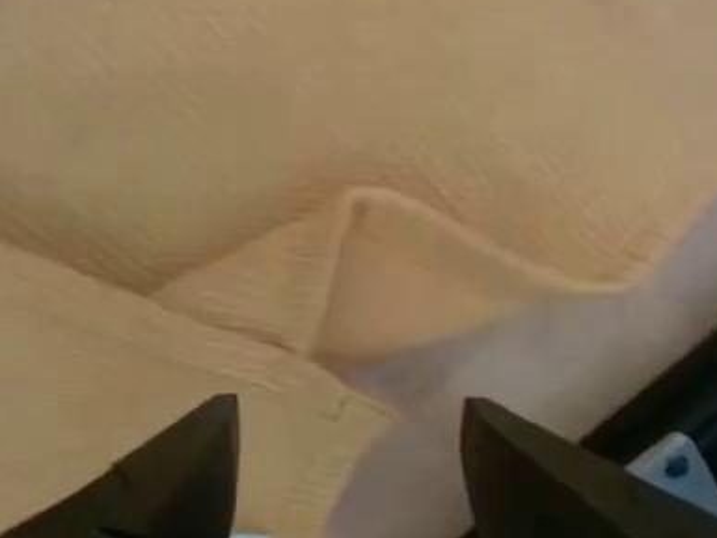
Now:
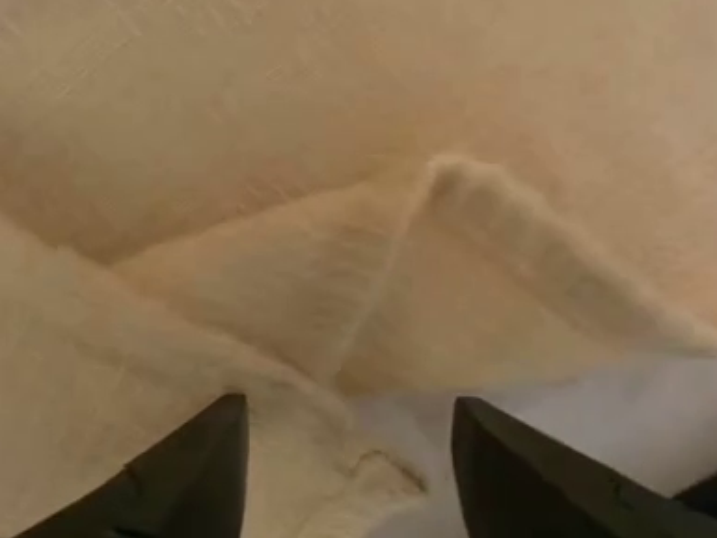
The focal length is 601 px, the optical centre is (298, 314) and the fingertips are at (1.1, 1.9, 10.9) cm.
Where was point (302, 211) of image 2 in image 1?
[274, 235]
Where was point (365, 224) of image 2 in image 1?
[320, 238]
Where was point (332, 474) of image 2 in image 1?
[322, 420]
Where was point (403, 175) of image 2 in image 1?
[332, 206]
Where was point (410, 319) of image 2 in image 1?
[357, 299]
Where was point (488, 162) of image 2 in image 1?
[386, 188]
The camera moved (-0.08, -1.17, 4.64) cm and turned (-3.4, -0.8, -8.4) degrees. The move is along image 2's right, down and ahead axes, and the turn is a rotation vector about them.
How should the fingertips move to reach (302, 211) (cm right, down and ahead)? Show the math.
Match in image 1: (274, 235)
Lens distortion: small
With the camera's turn undone = (274, 235) rotated by (3.4, 0.8, 8.4) degrees = (297, 196)
Disparity in y = 196 - 211 = -15 px
Pixels from centre = 196 - 314 = -118 px
Depth = (focal length * move down - pixels from centre * move ahead) / disparity = (601 * (-1.17) - (-118) * 4.64) / (-15) = (-703.17 - (-547.52)) / (-15) = -155.65 / (-15) = 10.4 cm
Right of the camera = (x - centre x) * depth / focal length = (302 - 298) * 10.4 / 601 = 0.1 cm
Down from the camera = (y - centre y) * depth / focal length = (211 - 314) * 10.4 / 601 = -1.8 cm
Offset = (right, down, depth) - fingertips = (0.1, -1.8, 10.4) - (1.1, 1.9, 10.9) = (-1.0, -3.7, -0.5) cm
Between the fingers? no
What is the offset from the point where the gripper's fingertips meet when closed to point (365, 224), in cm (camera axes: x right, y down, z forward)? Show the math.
Match in image 1: (320, 238)
Lens distortion: small
With the camera's turn undone = (320, 238) rotated by (3.4, 0.8, 8.4) degrees = (342, 206)
Disparity in x = 342 - 365 = -23 px
Pixels from centre = 342 - 298 = 44 px
Depth = (focal length * move right - pixels from centre * move ahead) / disparity = (601 * (-0.08) - 44 * 4.64) / (-23) = (-48.08 - 204.16) / (-23) = -252.24 / (-23) = 11.0 cm
Right of the camera = (x - centre x) * depth / focal length = (365 - 298) * 11.0 / 601 = 1.2 cm
Down from the camera = (y - centre y) * depth / focal length = (224 - 314) * 11.0 / 601 = -1.6 cm
Offset = (right, down, depth) - fingertips = (1.2, -1.6, 11.0) - (1.1, 1.9, 10.9) = (0.1, -3.5, 0.1) cm
Between the fingers? no
